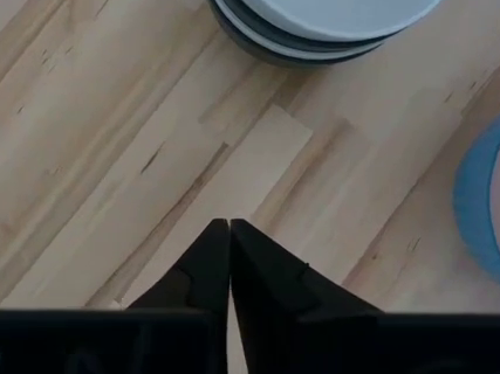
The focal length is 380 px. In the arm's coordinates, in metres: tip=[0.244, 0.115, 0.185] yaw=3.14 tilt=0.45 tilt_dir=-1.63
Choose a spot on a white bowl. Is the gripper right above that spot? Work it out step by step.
White bowl: pixel (335, 1)
Spot straight below the gripper: (207, 223)
Offset right in the picture ≈ 0.067 m
Offset up in the picture ≈ 0.123 m
Picture right, in the arm's axes = (cos(yaw), sin(yaw)) = (cos(3.14), sin(3.14)) = (-1.000, 0.002)
Picture up, in the arm's axes = (-sin(yaw), cos(yaw)) = (-0.002, -1.000)
Move = offset right × picture right + offset up × picture up = 0.067 × (-1.000, 0.002) + 0.123 × (-0.002, -1.000) = (-0.067, -0.123) m
New position = tip + move = (0.244, 0.115) + (-0.067, -0.123) = (0.177, -0.008) m
Distance to move = √((-0.067)² + (-0.123)²) = 0.140 m
Lined up (within 0.02 m)? 0.140 ≥ 0.02, so no
